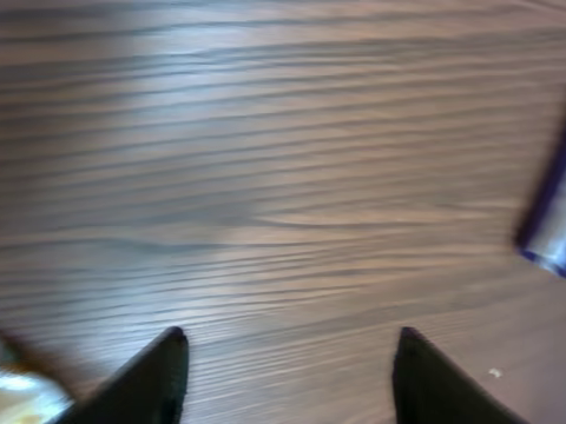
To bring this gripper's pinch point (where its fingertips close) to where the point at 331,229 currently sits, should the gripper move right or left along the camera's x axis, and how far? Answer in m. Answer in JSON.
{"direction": "right", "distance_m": 0.028}

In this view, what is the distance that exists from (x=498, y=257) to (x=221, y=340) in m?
0.215

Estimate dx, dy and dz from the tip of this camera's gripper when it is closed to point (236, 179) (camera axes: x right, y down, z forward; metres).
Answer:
(-0.023, -0.050, 0.094)

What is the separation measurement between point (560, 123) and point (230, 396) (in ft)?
0.950

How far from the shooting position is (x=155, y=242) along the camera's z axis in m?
0.184

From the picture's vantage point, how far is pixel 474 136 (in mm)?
239

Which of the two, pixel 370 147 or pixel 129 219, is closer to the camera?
pixel 129 219

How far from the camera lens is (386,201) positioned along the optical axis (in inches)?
9.03

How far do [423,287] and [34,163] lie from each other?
0.241 metres

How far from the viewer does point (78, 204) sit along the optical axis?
0.542 feet

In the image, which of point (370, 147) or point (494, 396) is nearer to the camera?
point (370, 147)

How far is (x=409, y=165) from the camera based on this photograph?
0.227 m

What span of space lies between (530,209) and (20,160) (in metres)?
0.320

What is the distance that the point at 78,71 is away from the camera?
0.150 metres

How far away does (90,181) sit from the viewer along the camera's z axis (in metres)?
0.164

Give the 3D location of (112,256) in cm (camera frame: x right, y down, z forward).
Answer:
(-7.9, 2.1, 17.8)

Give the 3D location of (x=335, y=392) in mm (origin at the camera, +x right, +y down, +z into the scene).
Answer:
(37, 128, 269)

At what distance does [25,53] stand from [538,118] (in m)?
0.291

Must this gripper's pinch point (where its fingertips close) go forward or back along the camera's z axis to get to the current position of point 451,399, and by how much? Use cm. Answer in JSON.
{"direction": "back", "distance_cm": 3.2}

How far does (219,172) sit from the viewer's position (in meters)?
0.185

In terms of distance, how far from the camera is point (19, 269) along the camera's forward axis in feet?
0.540

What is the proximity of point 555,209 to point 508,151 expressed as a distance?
59 mm

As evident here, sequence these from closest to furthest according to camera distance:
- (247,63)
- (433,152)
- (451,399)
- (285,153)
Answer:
(451,399) < (247,63) < (285,153) < (433,152)

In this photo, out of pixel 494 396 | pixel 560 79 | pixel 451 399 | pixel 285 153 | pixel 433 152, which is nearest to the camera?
pixel 451 399

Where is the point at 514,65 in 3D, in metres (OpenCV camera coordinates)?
(0.142, -0.090, 0.233)

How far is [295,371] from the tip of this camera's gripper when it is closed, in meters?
0.168

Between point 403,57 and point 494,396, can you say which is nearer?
point 403,57
